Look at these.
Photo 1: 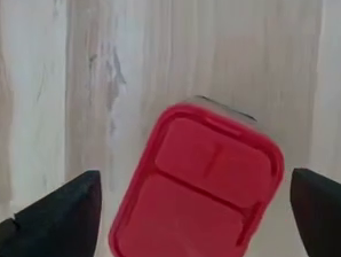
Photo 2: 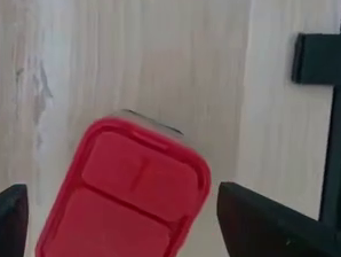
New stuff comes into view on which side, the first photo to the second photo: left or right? right
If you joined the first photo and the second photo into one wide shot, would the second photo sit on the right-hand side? yes
